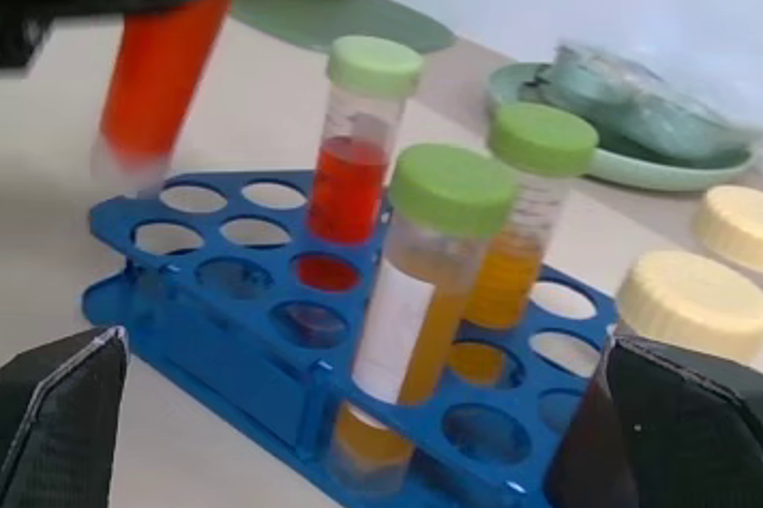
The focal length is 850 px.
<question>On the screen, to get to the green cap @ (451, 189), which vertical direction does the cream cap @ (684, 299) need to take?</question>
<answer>up</answer>
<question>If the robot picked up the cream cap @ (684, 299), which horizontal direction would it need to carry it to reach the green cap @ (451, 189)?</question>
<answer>left</answer>
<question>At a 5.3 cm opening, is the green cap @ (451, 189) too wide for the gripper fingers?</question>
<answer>no</answer>
